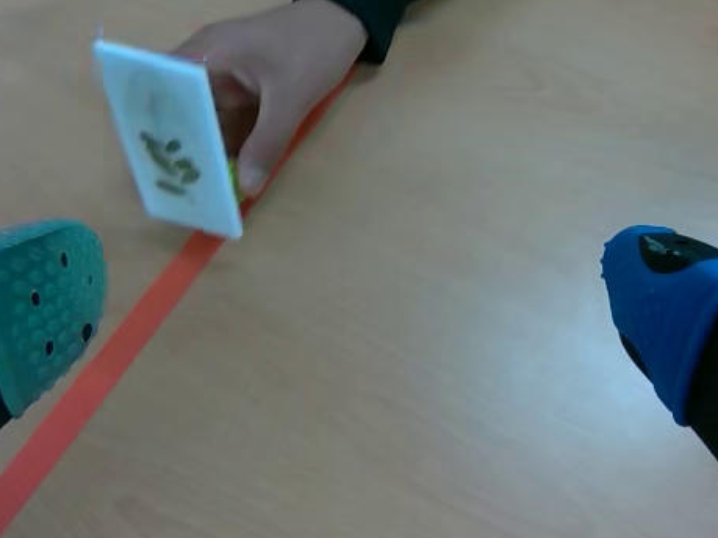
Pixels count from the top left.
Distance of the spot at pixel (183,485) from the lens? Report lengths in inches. I'd estimate 12.4 inches.
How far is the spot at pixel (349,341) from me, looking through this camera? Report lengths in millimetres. I'd say 337 millimetres.
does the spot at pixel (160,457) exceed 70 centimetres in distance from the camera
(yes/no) no
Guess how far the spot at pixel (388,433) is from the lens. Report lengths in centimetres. Approximately 31.5 centimetres.
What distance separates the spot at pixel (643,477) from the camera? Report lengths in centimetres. Looks like 29.3 centimetres.
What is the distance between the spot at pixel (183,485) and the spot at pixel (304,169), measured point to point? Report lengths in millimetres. It's about 191 millimetres.
